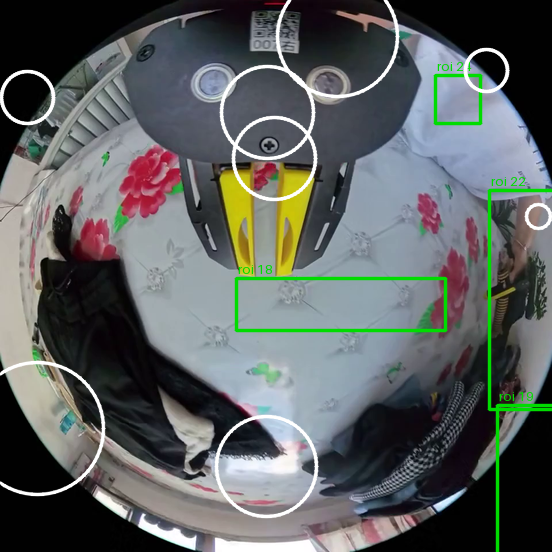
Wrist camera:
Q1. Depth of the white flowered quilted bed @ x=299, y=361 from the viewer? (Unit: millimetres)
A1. I'd say 249 millimetres.

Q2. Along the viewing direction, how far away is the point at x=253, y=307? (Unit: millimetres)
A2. It's 239 millimetres away.

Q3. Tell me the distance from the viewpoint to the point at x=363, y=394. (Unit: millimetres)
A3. Somewhere near 266 millimetres.

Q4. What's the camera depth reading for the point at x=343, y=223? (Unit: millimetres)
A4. About 238 millimetres from the camera.

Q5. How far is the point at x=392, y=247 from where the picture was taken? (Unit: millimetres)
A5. I'd say 245 millimetres.

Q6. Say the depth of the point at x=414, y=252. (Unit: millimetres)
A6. Looks like 249 millimetres.

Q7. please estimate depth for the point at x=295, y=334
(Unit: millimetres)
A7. 245 millimetres from the camera.

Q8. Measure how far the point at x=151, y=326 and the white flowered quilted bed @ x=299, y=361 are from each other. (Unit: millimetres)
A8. Around 275 millimetres.

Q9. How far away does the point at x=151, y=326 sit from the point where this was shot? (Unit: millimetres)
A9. Roughly 232 millimetres from the viewpoint.

